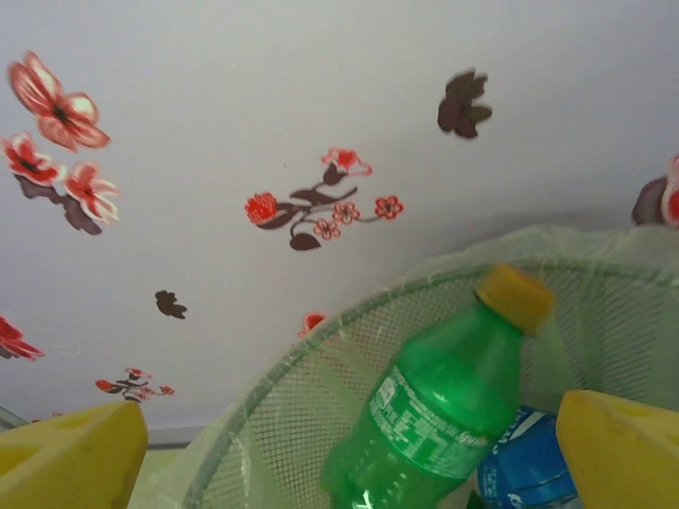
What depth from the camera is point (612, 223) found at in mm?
288

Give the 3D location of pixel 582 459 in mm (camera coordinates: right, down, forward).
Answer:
(50, 42, 84)

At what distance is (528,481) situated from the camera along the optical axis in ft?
0.656

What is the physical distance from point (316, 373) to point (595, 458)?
0.154 metres

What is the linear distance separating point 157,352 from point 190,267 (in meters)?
0.164

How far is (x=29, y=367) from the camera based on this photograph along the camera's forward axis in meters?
0.549

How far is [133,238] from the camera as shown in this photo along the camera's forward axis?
0.364 metres

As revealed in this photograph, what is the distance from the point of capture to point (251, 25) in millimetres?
236

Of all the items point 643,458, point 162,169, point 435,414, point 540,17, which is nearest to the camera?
point 643,458

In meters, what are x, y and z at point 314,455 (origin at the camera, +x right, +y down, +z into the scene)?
(-0.015, 0.109, 0.224)

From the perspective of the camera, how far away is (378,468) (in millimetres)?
195

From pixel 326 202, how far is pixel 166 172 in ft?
0.408

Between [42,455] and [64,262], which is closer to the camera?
[42,455]

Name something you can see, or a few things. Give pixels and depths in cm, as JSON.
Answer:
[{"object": "green yellow-capped plastic bottle", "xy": [435, 414], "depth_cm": 16.9}]

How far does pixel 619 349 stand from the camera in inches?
7.75

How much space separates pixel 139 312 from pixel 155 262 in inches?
3.42

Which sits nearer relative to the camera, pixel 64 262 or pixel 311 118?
pixel 311 118

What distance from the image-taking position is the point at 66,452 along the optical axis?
0.228 feet
